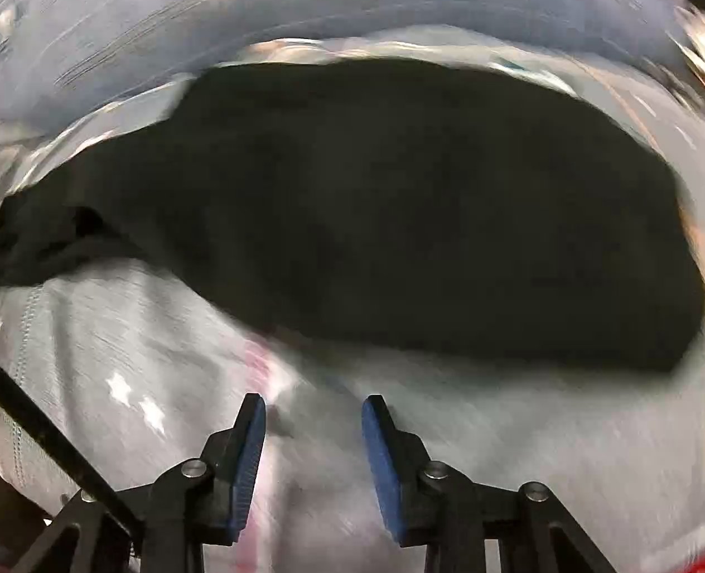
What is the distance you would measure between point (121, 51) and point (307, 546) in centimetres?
55.9

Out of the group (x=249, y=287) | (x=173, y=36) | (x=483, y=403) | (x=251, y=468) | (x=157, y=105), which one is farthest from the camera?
(x=173, y=36)

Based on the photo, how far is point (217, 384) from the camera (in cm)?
13.1

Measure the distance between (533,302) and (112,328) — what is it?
200mm

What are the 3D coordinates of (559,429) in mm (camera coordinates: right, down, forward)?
(82, 52, 108)

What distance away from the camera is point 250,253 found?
14.4 cm

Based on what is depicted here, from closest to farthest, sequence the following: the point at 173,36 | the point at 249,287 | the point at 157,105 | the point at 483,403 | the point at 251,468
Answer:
the point at 251,468
the point at 483,403
the point at 249,287
the point at 157,105
the point at 173,36

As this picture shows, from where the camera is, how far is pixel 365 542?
10.0cm

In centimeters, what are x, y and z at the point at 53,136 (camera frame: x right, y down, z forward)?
(-50.0, -27.9, 38.3)

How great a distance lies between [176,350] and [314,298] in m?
0.068

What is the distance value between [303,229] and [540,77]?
22.3 cm

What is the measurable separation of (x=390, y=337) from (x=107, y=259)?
16.7 centimetres

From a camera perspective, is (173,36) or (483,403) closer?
(483,403)

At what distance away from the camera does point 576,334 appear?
12.0cm

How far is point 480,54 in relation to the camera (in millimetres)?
220

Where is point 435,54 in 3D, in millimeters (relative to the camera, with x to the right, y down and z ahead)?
(70, -181, 219)

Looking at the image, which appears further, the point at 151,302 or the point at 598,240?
the point at 151,302

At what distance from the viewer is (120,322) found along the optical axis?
148mm

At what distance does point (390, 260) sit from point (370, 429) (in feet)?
0.215

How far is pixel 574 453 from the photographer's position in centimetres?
10.3

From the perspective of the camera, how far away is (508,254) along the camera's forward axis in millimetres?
130

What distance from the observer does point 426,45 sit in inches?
9.38

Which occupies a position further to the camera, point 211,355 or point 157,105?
point 157,105
